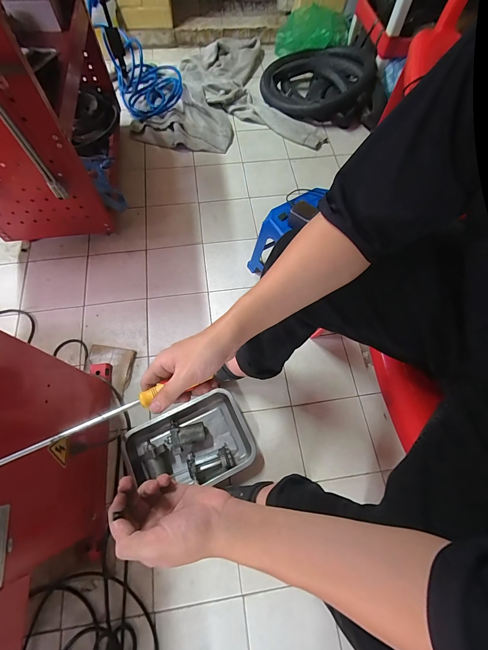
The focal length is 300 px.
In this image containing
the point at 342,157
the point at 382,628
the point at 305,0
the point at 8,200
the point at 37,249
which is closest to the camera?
the point at 382,628

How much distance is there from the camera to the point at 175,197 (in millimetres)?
1182

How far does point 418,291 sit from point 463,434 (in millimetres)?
185

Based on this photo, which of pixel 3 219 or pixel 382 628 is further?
pixel 3 219

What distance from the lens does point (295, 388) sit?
2.888 feet

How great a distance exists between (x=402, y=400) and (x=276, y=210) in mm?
575

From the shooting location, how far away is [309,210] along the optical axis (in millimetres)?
766

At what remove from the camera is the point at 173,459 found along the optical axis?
0.79 metres

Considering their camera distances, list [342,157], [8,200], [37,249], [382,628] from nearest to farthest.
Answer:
[382,628] < [8,200] < [37,249] < [342,157]

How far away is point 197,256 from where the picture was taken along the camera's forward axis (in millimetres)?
1071

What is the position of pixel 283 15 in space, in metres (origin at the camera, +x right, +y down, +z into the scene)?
(0.234, -1.829, 1.749)

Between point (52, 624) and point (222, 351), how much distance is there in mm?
831

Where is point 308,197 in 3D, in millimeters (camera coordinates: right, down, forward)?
(182, -362, 842)

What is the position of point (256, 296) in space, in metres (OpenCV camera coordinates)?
(0.015, -0.034, 0.356)

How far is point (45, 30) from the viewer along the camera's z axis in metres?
1.00

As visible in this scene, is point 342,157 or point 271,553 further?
point 342,157

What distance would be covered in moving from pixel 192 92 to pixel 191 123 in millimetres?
190

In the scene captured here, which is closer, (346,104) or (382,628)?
(382,628)

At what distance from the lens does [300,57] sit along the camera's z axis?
61.25 inches

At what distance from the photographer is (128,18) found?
1590 millimetres

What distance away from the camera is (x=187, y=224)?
1.13 m

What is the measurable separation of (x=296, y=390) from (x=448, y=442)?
52.3 cm

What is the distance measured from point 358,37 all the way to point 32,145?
1.91 metres
